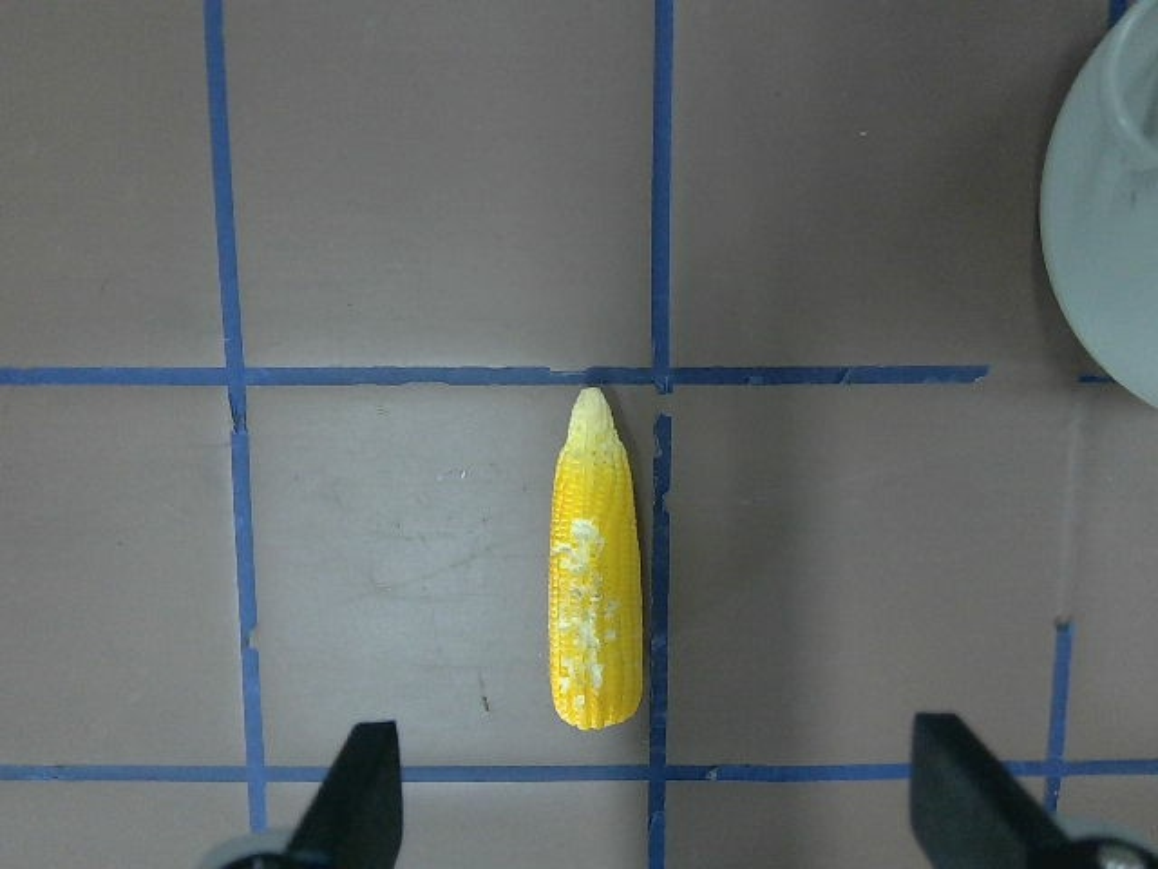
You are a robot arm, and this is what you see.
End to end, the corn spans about 18.4 cm.
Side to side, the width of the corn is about 4.9 cm.
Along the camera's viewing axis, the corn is 44.3 cm out.
